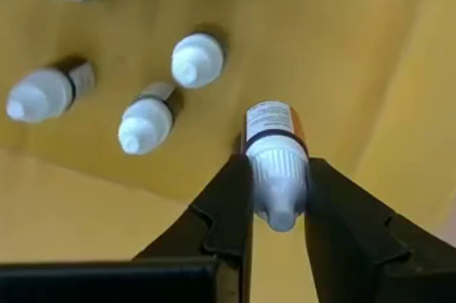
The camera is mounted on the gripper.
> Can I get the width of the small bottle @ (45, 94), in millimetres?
17 mm
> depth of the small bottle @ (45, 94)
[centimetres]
14.9 cm
